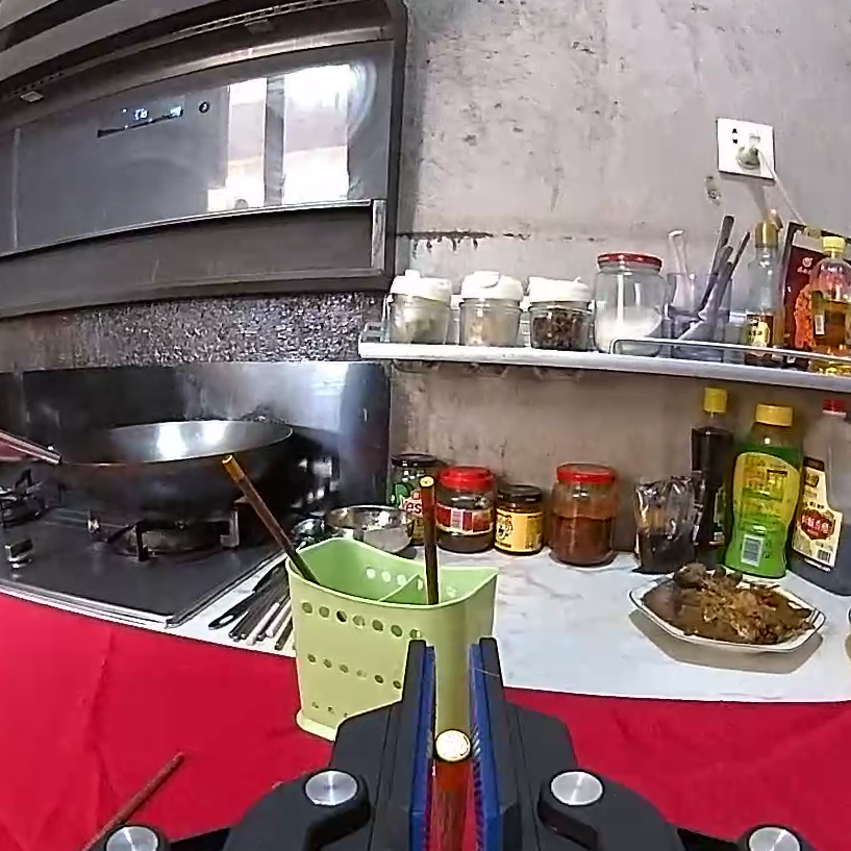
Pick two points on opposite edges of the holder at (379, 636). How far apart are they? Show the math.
Actual span ~ 14.8 cm
Edges: (291, 640), (493, 626)
Span in the image = sqrt((493 - 291)**2 + (640 - 626)**2) = 202 px
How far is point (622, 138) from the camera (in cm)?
80.0
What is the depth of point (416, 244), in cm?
89.9
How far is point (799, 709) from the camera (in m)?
0.489
